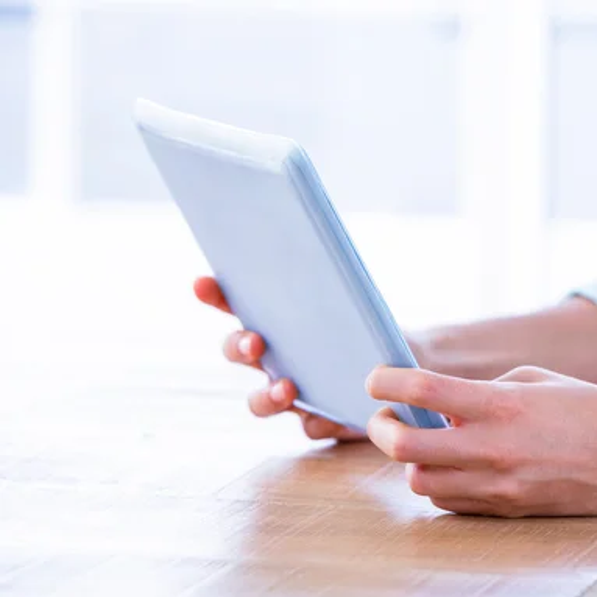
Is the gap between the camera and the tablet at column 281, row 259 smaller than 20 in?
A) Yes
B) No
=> B)
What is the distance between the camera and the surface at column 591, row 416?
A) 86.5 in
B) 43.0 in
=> B)
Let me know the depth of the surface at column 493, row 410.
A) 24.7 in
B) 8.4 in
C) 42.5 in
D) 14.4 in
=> C)
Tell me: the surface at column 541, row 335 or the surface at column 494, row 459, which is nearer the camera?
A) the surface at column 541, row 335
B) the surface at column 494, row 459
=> B)
